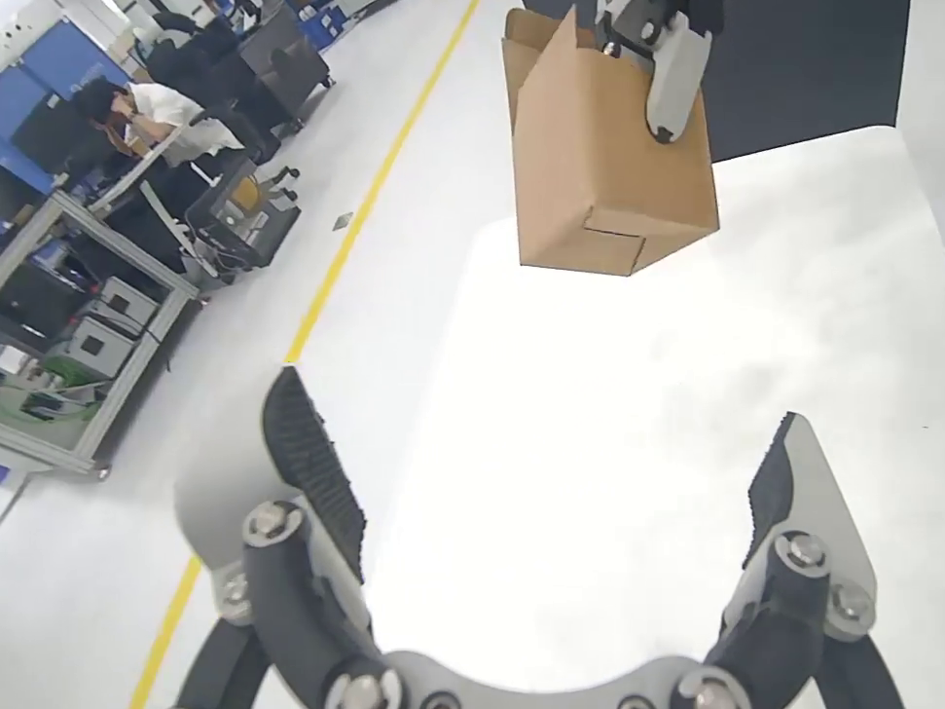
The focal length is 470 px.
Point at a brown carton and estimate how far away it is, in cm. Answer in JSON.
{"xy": [606, 198], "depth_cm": 21.2}
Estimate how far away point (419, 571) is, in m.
0.51
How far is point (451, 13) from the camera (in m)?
3.83
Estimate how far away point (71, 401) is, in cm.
228.9
